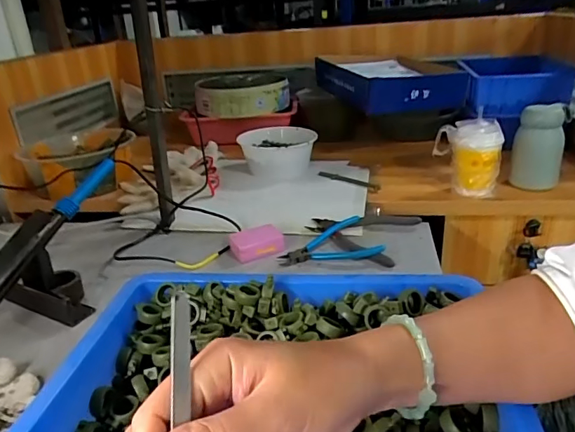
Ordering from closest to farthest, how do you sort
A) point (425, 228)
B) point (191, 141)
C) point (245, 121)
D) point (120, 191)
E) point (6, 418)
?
point (6, 418)
point (425, 228)
point (120, 191)
point (245, 121)
point (191, 141)

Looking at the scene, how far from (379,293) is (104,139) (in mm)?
870

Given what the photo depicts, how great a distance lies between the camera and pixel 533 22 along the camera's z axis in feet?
3.713

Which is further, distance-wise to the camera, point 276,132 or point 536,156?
point 276,132

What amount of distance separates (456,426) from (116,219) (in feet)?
2.221

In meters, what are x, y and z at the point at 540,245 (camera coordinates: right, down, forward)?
(0.452, 0.053, 0.817)

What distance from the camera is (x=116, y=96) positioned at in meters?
1.446

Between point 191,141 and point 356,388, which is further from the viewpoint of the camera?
point 191,141

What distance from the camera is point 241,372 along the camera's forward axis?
0.220 m

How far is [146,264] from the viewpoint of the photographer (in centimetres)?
69.4

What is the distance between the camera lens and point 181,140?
1.320m

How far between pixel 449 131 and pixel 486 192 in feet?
0.426

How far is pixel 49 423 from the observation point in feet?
1.156

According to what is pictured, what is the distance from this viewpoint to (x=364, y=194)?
2.823 feet

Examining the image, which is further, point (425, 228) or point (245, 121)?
point (245, 121)

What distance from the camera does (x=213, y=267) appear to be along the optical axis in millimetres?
686

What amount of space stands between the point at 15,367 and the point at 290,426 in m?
0.417

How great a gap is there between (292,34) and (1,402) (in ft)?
3.652

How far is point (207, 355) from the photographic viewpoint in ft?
0.722

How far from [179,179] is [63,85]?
504mm

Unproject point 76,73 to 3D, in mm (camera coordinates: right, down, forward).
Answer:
(-576, -388, 1252)

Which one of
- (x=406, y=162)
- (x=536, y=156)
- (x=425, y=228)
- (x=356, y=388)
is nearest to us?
(x=356, y=388)

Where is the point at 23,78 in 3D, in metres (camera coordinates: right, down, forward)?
(-0.585, -0.304, 1.015)
